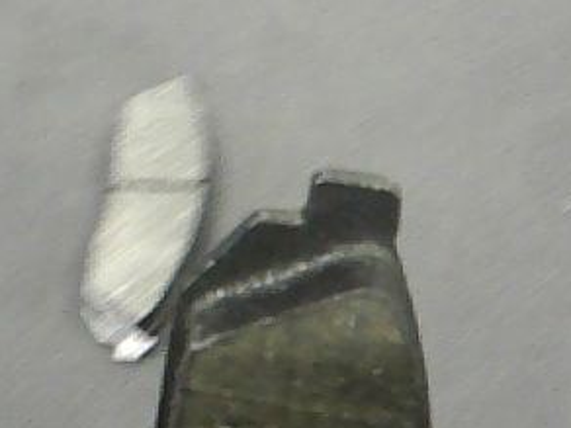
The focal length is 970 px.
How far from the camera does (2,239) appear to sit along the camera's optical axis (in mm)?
350

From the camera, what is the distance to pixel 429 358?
1.047 feet

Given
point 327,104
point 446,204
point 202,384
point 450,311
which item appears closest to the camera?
point 202,384

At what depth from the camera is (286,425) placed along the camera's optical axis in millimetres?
109

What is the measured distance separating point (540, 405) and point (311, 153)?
0.410 feet

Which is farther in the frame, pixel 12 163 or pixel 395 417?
pixel 12 163

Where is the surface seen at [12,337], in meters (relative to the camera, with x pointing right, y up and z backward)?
(-0.093, -0.042, -0.328)

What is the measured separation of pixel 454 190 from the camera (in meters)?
0.35

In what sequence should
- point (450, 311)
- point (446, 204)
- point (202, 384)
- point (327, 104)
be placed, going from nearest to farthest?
1. point (202, 384)
2. point (450, 311)
3. point (446, 204)
4. point (327, 104)

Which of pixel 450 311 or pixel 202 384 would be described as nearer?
pixel 202 384

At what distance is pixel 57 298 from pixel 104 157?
0.199 ft

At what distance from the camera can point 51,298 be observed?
1.101 feet

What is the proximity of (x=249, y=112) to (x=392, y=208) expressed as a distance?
26.6cm

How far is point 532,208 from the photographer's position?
13.73 inches

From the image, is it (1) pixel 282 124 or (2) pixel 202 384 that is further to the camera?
(1) pixel 282 124

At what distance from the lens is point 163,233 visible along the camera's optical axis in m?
0.33

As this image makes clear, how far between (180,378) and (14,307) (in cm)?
24.0

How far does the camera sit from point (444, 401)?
0.31m

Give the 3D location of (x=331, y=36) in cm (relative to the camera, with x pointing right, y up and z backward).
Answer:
(1.9, 7.2, -39.6)

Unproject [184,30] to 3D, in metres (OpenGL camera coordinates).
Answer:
(-0.041, 0.075, -0.401)

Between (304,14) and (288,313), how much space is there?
0.31 m

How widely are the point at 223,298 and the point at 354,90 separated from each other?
0.28 metres

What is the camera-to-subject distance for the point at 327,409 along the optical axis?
4.28 inches
